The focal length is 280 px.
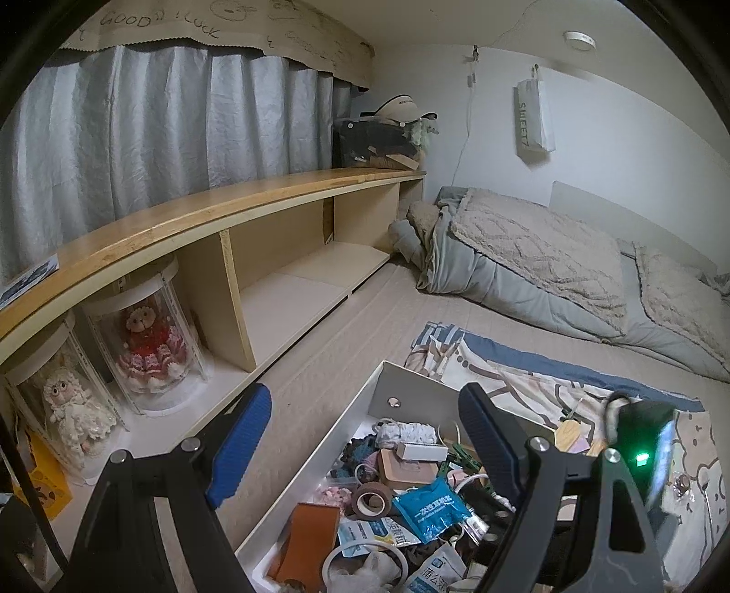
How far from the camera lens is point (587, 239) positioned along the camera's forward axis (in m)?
0.75

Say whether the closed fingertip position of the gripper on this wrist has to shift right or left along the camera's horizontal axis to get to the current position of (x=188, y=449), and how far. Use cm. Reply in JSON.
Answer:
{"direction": "left", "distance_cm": 5.4}

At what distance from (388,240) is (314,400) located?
26.53 inches

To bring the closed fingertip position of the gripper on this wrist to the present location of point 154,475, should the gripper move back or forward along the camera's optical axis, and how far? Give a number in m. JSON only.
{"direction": "back", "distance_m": 0.076}

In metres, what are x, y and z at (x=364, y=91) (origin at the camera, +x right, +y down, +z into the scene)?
(0.010, -1.025, 1.000)

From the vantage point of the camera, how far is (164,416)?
0.34 m

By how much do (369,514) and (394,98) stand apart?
1185mm

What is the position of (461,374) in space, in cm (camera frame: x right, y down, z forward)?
(18.6, 11.5, 49.7)

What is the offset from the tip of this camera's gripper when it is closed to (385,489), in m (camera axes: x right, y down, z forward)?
(0.025, 0.155, 0.130)

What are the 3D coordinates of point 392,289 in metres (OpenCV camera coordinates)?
(0.084, -0.067, 0.798)

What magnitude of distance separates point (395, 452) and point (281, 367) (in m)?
0.28

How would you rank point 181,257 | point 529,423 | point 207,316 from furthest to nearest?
point 207,316
point 181,257
point 529,423

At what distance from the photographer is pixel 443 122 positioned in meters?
0.95

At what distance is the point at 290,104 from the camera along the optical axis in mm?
683

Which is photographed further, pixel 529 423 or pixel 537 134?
pixel 537 134

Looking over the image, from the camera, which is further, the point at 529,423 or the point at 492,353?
the point at 492,353

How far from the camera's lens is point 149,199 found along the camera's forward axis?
43.4cm

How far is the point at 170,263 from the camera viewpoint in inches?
12.61

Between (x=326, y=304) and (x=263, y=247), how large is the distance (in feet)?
0.87

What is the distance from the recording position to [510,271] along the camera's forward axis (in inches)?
28.56

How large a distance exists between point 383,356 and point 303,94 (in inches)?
33.79

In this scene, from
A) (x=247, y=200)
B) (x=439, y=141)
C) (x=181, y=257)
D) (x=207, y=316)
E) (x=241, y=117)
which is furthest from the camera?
(x=439, y=141)

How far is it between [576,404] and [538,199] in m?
0.88

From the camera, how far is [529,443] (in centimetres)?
6.9

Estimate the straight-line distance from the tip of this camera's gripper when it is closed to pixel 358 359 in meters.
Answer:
0.42

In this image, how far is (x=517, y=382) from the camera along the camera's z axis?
1.570 ft

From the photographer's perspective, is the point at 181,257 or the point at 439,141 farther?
the point at 439,141
